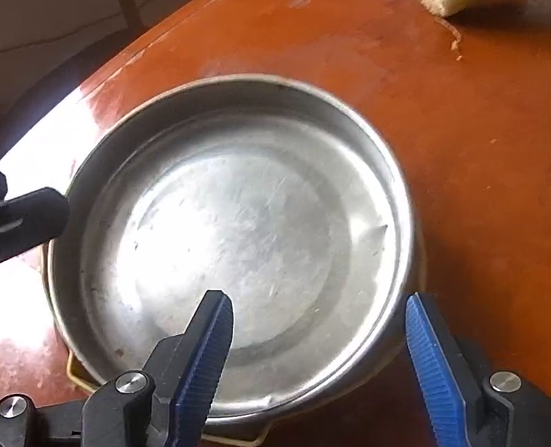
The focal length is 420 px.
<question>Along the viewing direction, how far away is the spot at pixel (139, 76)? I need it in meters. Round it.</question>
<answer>That's 0.27 m.</answer>
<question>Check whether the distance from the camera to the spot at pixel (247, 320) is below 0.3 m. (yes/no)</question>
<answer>Yes.</answer>
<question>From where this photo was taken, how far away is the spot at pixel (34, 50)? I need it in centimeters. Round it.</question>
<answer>76 cm or so.</answer>
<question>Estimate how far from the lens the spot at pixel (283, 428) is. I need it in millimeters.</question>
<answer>I'd say 156 mm.</answer>
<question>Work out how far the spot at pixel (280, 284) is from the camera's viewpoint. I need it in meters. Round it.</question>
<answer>Somewhere near 0.15 m.</answer>
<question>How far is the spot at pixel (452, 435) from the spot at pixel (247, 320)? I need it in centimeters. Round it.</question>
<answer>About 9 cm apart.</answer>
